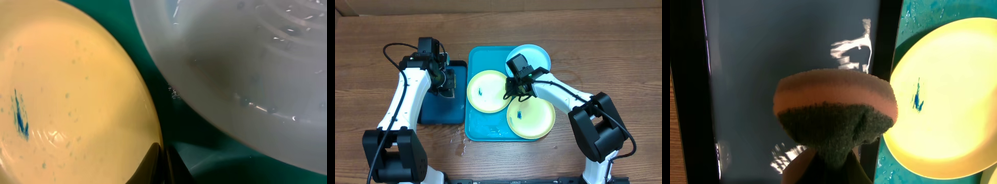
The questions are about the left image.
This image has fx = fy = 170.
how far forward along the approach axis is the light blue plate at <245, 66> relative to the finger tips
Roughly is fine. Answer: Around 1 centimetre
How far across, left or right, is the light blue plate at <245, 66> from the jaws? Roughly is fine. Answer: Right 4 centimetres
